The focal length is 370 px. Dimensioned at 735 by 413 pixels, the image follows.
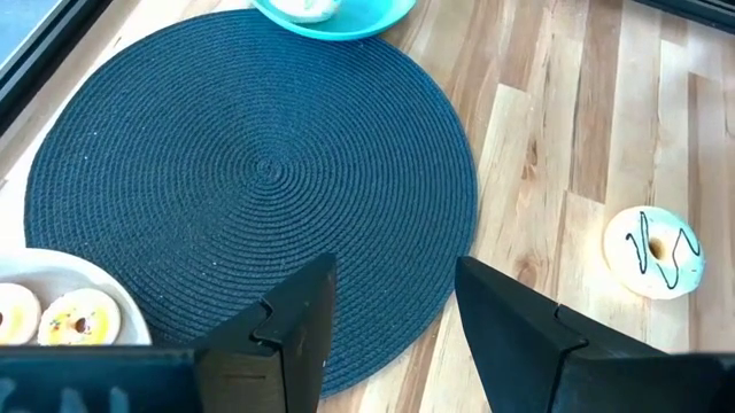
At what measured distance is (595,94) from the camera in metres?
0.42

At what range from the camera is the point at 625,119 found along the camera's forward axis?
16.17 inches

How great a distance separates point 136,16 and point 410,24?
0.29m

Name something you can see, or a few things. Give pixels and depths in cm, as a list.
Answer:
- dark woven round mat [254, 172]: 33.2 cm

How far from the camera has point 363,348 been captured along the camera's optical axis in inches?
11.50

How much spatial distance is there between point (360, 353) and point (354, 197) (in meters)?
0.13

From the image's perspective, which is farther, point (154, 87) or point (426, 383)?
point (154, 87)

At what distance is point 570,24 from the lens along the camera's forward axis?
452 mm

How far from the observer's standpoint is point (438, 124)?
0.37 m

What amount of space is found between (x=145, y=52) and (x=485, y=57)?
1.160 feet

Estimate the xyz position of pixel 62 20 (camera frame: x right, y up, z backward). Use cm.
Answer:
(-29.2, 18.1, -35.0)

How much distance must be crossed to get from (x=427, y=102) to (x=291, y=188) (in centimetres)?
16.6

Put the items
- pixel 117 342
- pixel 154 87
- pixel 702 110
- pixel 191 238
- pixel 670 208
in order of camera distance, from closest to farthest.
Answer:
1. pixel 117 342
2. pixel 191 238
3. pixel 154 87
4. pixel 670 208
5. pixel 702 110

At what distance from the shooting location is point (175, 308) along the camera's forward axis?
0.936 ft

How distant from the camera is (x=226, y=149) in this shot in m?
0.34

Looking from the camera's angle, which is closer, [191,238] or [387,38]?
[191,238]

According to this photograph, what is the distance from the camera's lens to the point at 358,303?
0.30 m

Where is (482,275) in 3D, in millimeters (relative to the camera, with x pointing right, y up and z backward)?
(27, -16, -89)
